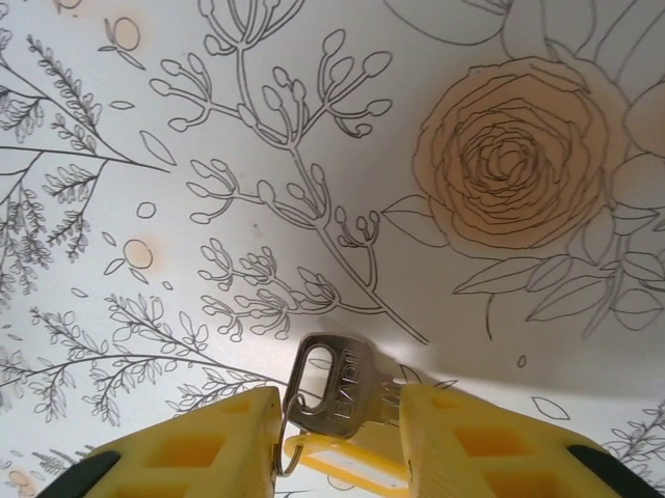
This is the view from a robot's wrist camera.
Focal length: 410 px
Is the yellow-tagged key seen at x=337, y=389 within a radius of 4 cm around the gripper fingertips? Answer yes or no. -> Yes
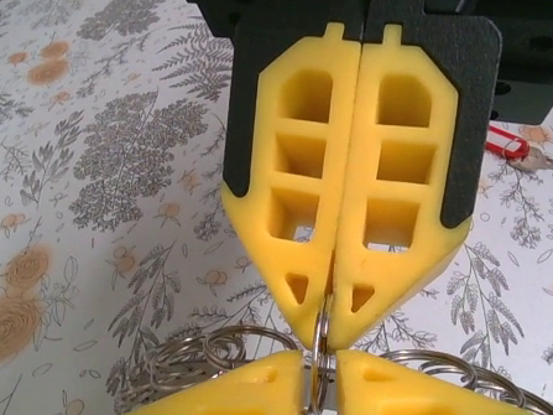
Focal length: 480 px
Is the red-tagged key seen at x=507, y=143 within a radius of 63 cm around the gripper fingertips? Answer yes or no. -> Yes
